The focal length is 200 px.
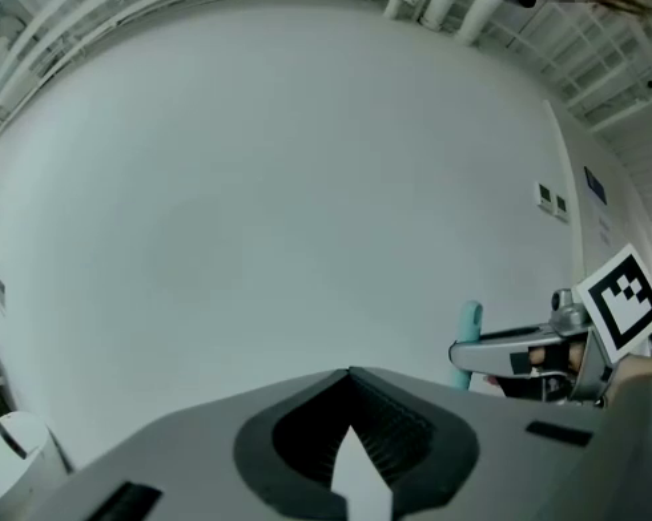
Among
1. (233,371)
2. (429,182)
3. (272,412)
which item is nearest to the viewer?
(272,412)

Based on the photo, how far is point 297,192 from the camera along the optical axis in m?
0.401

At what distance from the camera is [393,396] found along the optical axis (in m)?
0.066

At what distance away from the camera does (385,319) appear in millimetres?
379

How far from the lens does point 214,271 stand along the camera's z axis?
1.247 feet

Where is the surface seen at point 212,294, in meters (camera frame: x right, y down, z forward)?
(-0.228, 0.066, 0.376)

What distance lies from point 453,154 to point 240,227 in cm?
53.9

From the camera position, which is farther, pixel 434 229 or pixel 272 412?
pixel 434 229

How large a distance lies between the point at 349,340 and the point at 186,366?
1.153ft

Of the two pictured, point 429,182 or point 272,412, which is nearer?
point 272,412

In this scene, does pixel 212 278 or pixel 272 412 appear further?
pixel 212 278

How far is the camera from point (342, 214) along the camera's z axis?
1.308 feet

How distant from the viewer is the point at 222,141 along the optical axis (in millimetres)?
410

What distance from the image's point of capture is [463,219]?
16.09 inches

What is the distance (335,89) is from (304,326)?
1.893 ft

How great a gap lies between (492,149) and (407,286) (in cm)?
50.8

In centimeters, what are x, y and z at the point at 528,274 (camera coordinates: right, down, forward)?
(57.0, 3.4, 40.3)

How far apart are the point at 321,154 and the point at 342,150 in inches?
1.90

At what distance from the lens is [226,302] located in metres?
0.375

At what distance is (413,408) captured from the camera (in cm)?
5.6

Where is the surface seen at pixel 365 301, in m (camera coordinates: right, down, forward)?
(0.076, 0.080, 0.382)

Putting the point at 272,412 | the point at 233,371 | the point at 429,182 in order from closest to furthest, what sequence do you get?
the point at 272,412 → the point at 233,371 → the point at 429,182

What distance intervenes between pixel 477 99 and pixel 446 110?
19.2cm
